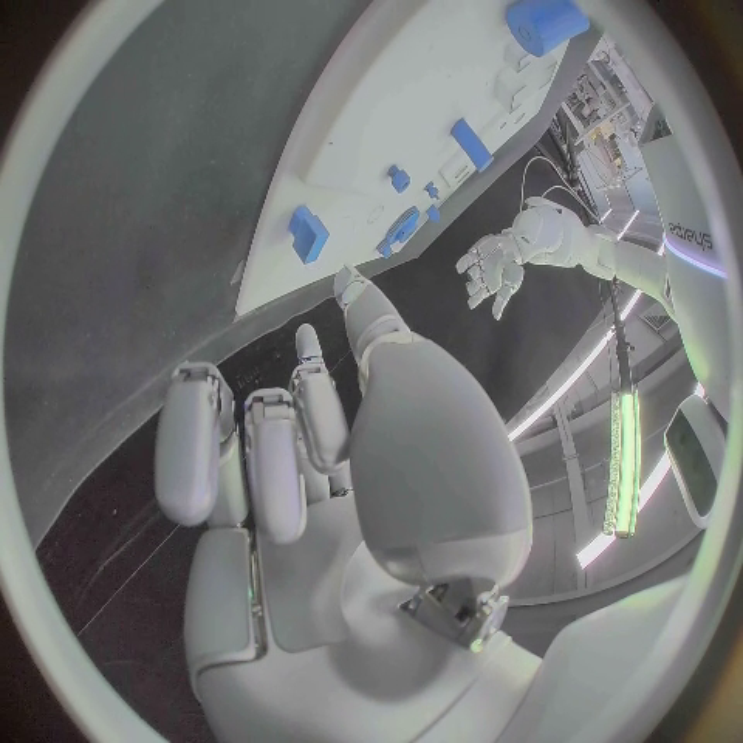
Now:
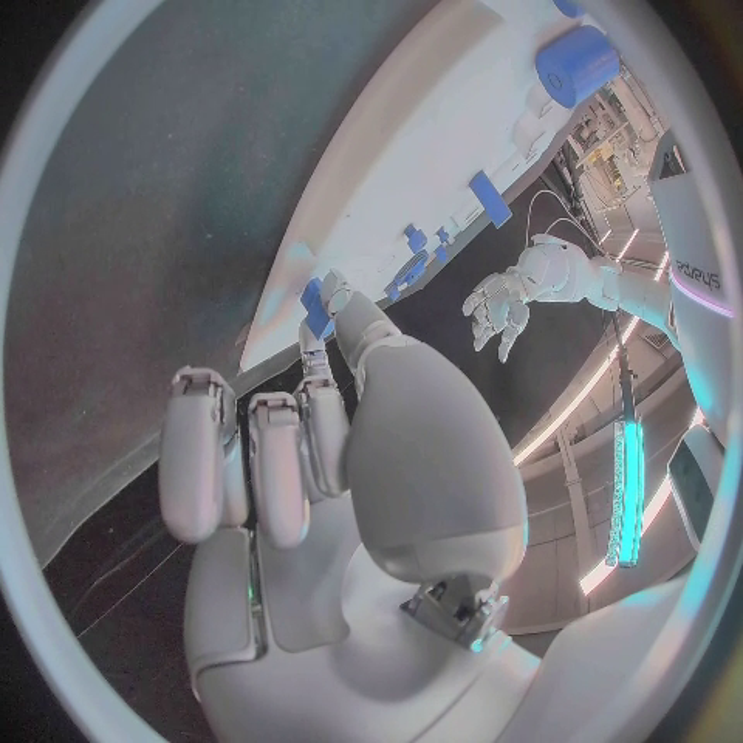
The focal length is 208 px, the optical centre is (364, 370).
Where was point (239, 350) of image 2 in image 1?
[234, 291]
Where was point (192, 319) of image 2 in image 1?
[191, 246]
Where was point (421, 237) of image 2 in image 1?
[405, 178]
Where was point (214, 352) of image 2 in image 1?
[210, 288]
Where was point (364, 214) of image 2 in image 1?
[346, 146]
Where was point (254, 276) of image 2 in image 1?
[248, 208]
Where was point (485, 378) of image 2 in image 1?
[481, 348]
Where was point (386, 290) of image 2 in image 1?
[378, 247]
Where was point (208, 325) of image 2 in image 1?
[205, 256]
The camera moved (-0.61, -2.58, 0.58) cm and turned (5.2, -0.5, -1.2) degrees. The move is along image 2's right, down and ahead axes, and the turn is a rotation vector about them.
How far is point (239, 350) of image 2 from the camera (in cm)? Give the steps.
Same point in image 1: (234, 291)
Lens distortion: too large to triangulate
Depth by eye ≈ 13.6 cm
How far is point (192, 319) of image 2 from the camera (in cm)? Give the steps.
Same point in image 1: (191, 246)
Lens distortion: too large to triangulate
Depth by eye ≈ 7.6 cm
